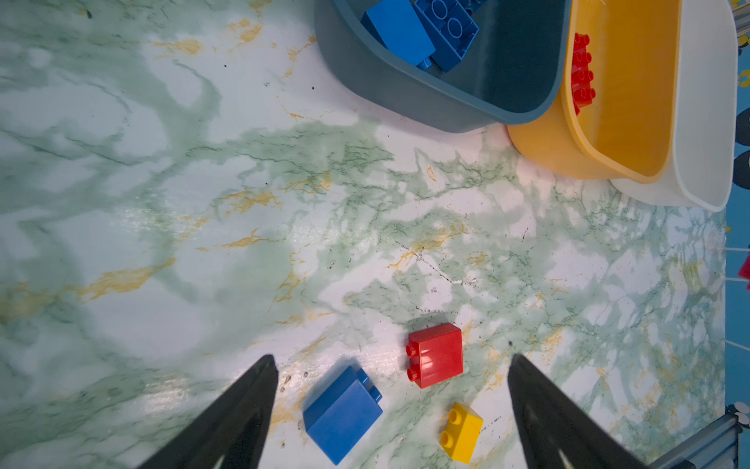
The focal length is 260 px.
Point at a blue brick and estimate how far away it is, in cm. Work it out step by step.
Pixel: (342, 414)
Endpoints: (323, 392), (365, 433)
Apparent size = √((365 − 323)² + (433 − 392)²) = 59 px
Real size ≈ 3.6 cm
Depth = focal length × real size ÷ apparent size = 260 × 3.6 ÷ 59 = 15.9 cm
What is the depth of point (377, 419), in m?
0.189
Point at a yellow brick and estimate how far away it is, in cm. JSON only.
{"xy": [459, 437], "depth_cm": 20.0}
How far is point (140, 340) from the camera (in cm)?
13.3
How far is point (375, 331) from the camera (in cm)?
18.8
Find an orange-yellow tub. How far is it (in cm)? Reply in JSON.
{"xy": [610, 142], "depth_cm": 28.3}
